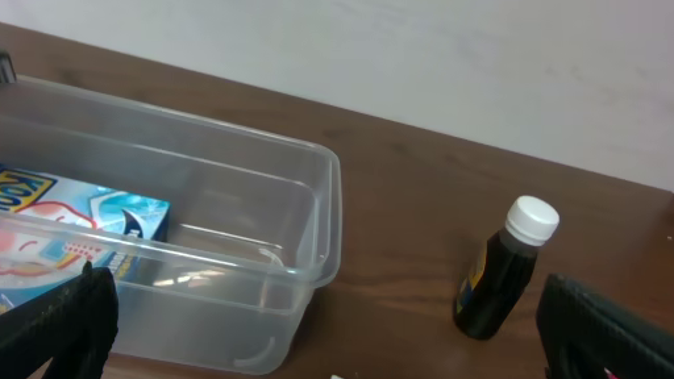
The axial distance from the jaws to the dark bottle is 16.0 centimeters.
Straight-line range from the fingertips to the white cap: 22.8 centimeters.
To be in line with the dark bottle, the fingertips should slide 11.7 centimeters to the right.
